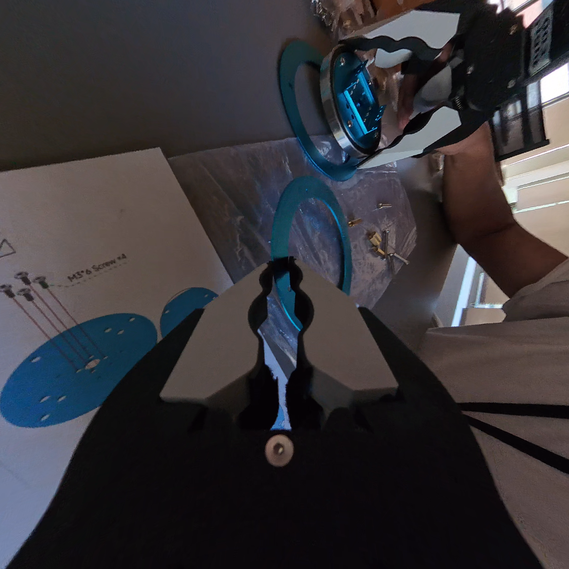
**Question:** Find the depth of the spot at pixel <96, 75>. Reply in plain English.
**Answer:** The spot at pixel <96, 75> appears at a camera distance of 10.4 cm.

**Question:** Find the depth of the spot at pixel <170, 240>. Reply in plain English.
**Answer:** The spot at pixel <170, 240> appears at a camera distance of 12.0 cm.

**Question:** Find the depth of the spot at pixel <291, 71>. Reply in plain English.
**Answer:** The spot at pixel <291, 71> appears at a camera distance of 19.4 cm.

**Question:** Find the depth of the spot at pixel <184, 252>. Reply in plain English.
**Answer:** The spot at pixel <184, 252> appears at a camera distance of 12.4 cm.

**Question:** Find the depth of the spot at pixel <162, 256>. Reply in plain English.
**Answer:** The spot at pixel <162, 256> appears at a camera distance of 11.6 cm.

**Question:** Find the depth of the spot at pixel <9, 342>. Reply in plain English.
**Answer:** The spot at pixel <9, 342> appears at a camera distance of 8.1 cm.

